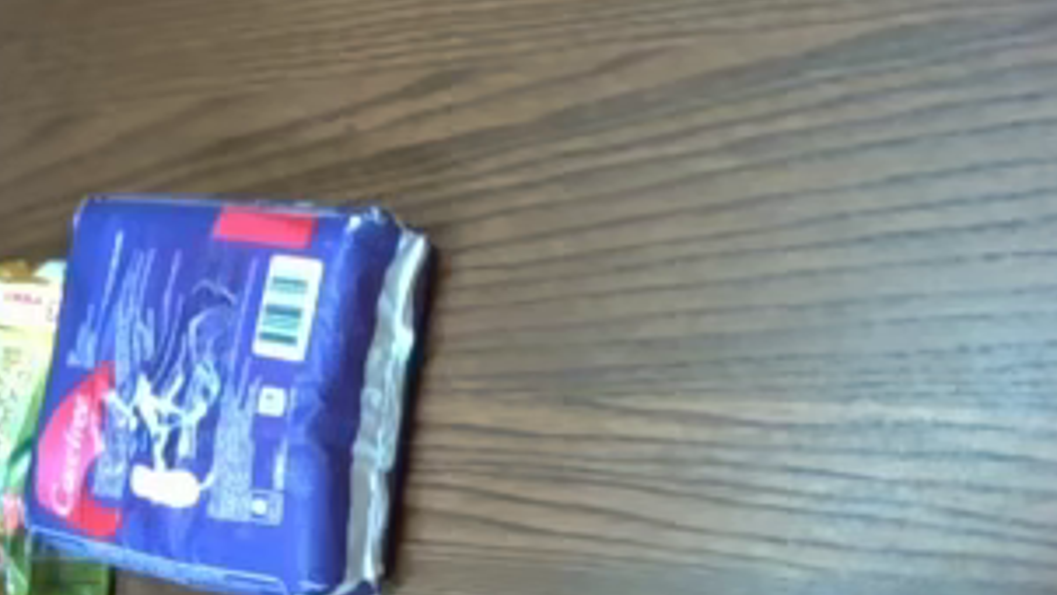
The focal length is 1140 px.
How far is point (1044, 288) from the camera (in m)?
0.34
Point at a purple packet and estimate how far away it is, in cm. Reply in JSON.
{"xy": [225, 397], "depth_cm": 36.9}
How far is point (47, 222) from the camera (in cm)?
48.4
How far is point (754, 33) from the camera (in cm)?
37.6
